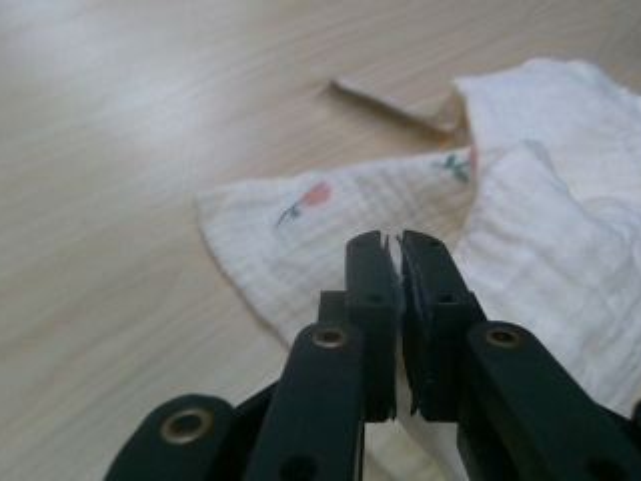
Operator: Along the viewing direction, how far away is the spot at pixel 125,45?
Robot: It's about 0.296 metres away.
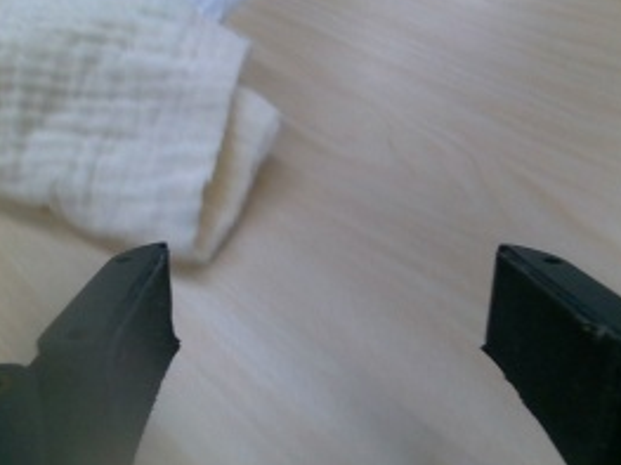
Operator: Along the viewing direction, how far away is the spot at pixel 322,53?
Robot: It's about 0.254 metres away.
